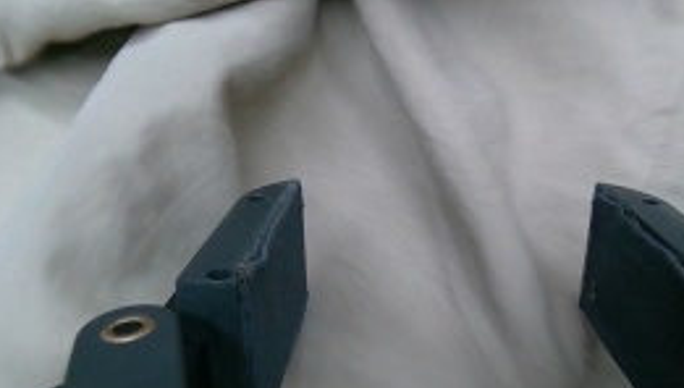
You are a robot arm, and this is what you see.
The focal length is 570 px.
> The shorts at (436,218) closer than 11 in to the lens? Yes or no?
Yes
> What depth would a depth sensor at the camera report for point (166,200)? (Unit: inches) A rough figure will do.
5 in
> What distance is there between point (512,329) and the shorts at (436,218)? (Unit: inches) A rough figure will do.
1 in
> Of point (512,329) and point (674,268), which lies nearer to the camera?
Point (674,268)
